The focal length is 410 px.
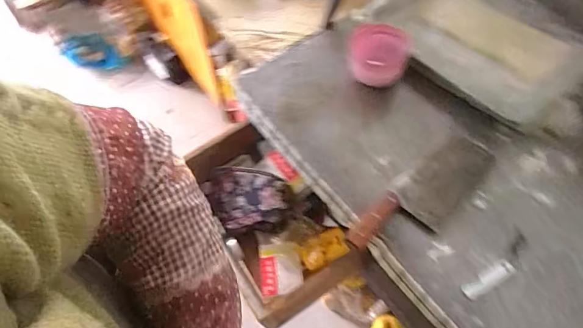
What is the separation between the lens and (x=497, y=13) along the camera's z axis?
809mm

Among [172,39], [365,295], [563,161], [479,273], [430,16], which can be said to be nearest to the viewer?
[479,273]

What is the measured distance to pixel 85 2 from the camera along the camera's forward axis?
1.947m

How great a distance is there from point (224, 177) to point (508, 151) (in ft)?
1.768

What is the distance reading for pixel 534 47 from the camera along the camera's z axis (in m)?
0.773

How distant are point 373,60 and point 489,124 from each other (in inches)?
9.30

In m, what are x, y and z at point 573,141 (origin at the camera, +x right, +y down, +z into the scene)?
(0.484, -0.039, 0.697)

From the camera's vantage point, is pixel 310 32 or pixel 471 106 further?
pixel 310 32

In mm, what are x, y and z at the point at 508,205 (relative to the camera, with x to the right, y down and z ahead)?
(347, 67, 648)

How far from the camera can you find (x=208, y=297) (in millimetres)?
341

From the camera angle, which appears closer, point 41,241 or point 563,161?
point 41,241

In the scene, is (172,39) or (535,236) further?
(172,39)

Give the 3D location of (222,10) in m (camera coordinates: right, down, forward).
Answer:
(-0.171, -0.381, 1.005)

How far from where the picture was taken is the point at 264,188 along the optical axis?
797 millimetres

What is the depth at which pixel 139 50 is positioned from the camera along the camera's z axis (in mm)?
2007

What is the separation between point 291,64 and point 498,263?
0.521 meters

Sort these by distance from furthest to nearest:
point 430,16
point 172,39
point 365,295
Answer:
point 172,39 → point 365,295 → point 430,16

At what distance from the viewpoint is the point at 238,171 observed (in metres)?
0.834

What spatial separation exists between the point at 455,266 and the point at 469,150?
212 mm

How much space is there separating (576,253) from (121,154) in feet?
2.118

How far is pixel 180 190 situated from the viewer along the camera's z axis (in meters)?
0.358

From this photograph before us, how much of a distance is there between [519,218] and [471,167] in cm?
10.9

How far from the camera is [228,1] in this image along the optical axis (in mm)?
1013
